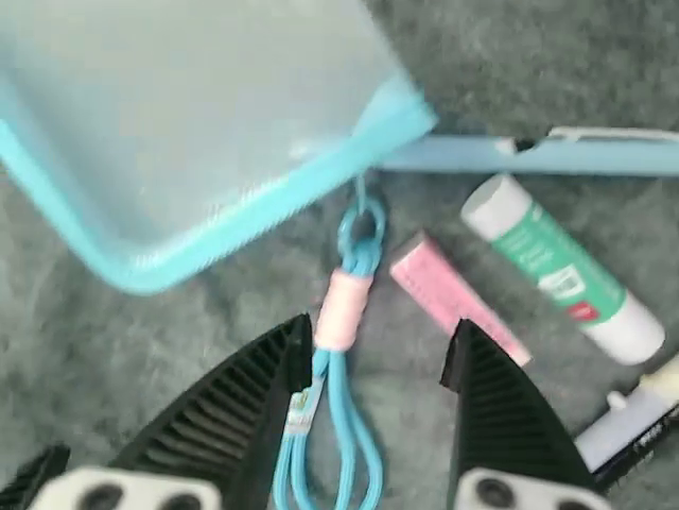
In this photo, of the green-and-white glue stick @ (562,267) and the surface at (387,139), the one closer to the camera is the surface at (387,139).
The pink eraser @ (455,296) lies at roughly 16.6 centimetres from the camera.
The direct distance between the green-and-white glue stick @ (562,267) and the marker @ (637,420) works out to 7.5 centimetres.
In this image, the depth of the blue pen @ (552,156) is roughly 15.9 centimetres.
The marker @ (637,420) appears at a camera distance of 18.1 centimetres.
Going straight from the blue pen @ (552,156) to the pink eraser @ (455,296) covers 5.6 centimetres.
